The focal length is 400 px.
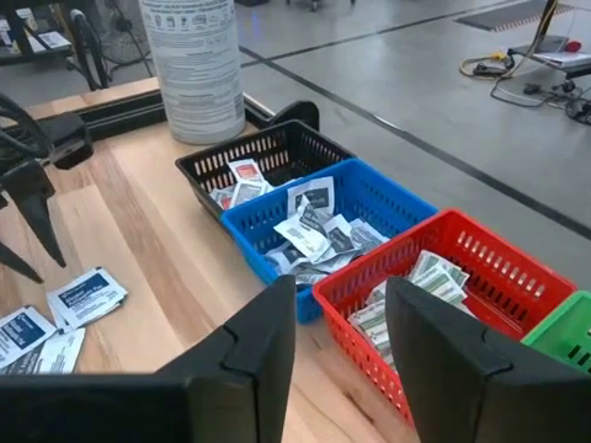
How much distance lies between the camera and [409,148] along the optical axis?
2187mm

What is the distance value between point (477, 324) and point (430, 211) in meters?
0.275

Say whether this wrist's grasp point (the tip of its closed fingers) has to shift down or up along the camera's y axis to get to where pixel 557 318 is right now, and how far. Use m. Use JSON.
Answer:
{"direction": "down", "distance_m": 0.043}

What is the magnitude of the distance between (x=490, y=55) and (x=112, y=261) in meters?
3.534

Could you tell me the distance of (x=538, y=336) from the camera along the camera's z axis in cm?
24.0

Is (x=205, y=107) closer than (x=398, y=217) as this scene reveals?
No

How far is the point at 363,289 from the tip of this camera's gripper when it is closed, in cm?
20.6

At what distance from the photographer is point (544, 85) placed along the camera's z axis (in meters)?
2.761

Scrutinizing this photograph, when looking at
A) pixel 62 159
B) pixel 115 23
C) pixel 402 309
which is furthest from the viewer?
pixel 115 23

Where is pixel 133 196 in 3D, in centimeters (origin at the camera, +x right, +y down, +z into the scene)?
(-18.3, -2.9, 45.7)

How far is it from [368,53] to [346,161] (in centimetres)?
330.1

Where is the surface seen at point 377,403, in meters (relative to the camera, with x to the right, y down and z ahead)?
(0.056, 0.124, 0.271)

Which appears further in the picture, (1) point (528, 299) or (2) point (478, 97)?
(2) point (478, 97)

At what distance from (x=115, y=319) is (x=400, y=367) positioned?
29.6 centimetres

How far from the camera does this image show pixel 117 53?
323.6 centimetres

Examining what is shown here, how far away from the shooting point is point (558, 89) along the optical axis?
2.679 metres

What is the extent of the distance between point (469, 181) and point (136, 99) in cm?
172.5

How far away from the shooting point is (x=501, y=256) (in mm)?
307

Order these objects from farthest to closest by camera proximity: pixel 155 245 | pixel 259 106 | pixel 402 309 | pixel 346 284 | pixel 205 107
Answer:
1. pixel 259 106
2. pixel 205 107
3. pixel 155 245
4. pixel 346 284
5. pixel 402 309

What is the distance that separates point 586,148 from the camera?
2.143 metres

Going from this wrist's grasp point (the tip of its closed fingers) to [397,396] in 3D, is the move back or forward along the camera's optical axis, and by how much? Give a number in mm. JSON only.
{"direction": "forward", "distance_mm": 140}

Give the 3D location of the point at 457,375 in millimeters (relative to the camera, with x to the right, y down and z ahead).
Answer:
(27, 26, 67)

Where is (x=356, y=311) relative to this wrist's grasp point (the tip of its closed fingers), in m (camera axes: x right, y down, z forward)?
(0.035, 0.052, 0.205)

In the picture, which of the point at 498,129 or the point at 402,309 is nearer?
the point at 402,309

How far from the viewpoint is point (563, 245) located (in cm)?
158.3

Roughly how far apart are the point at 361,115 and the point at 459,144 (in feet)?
2.057

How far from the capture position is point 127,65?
10.563 feet
